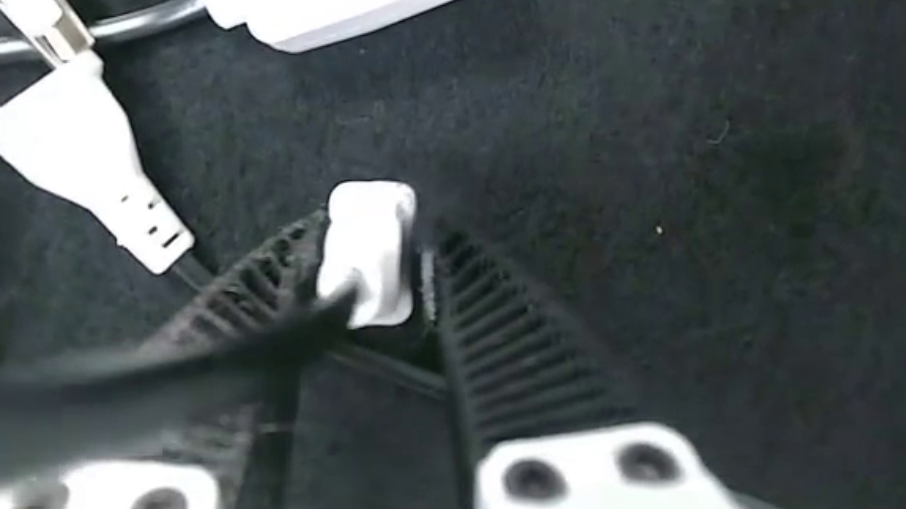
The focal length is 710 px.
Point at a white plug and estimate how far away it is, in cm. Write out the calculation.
Location: (371, 246)
Edges: (364, 327), (369, 182)
Apparent size = √((369 - 364)² + (327 - 182)²) = 145 px
True size ≈ 2.5 cm
Depth = focal length × true size / apparent size = 710 × 2.5 / 145 = 12.2 cm
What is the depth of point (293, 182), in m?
0.139
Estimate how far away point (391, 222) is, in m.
0.125
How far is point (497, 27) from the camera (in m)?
0.139
